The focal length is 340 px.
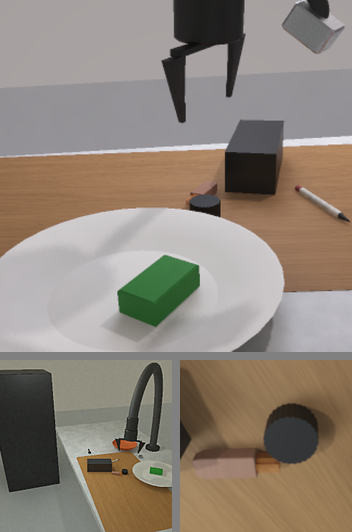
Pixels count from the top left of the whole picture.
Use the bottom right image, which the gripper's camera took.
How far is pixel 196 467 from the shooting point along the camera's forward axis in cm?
22.5

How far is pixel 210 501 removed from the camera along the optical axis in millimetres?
256

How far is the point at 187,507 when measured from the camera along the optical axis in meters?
0.261

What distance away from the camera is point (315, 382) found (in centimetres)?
19.7

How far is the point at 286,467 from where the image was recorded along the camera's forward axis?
23.2 cm

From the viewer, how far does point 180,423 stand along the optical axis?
0.220 metres

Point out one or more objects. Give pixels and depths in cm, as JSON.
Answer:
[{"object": "cap", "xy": [291, 434], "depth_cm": 19.6}, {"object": "plug", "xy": [233, 464], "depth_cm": 21.9}]
